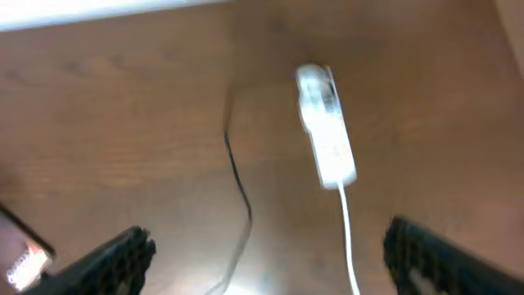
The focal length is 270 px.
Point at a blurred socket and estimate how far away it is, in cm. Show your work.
Pixel: (326, 140)
Edge pixels: (320, 182), (356, 173)
Span in the image = √((356 − 320)² + (182 − 173)²) = 37 px
Physical span ≈ 6.5 cm
Depth = focal length × physical span / span in the image = 270 × 6.5 / 37 = 47.4 cm
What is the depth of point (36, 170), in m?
0.487
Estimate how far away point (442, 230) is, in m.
0.474
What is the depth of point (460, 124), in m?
0.505
